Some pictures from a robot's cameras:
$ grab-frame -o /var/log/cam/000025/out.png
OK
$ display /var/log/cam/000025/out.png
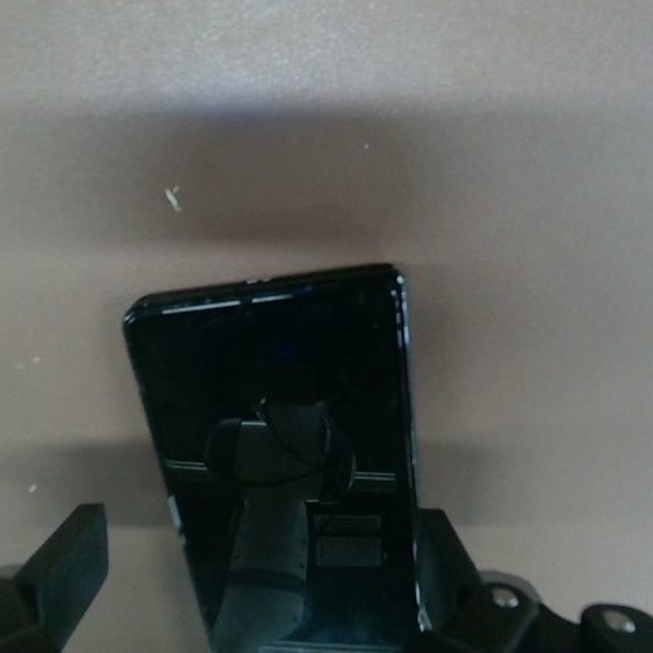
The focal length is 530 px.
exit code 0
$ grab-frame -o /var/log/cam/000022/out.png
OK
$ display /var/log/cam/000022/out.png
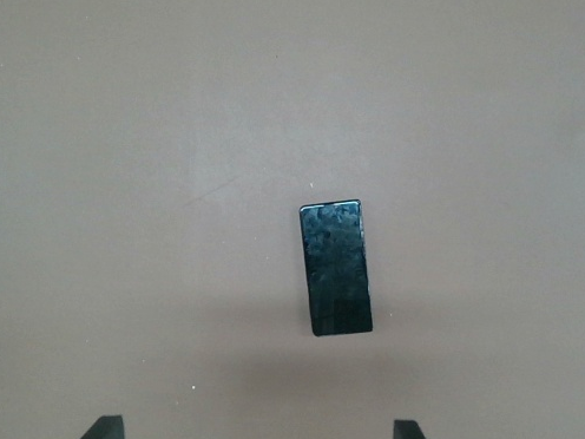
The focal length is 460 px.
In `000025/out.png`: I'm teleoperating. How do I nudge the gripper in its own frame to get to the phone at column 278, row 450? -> 4 millimetres right, 29 millimetres up and 19 millimetres back from the fingertips.
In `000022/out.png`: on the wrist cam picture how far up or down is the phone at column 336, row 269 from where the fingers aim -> The phone at column 336, row 269 is 9 millimetres up.
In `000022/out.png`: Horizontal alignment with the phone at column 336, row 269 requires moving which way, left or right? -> I'd say right.
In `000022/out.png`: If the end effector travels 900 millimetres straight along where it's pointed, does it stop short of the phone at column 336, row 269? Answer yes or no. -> No.
